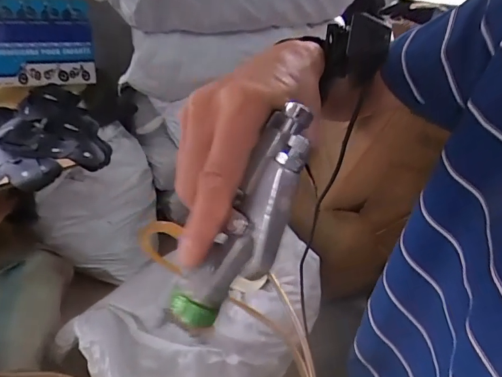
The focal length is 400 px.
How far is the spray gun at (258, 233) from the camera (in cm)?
20.3
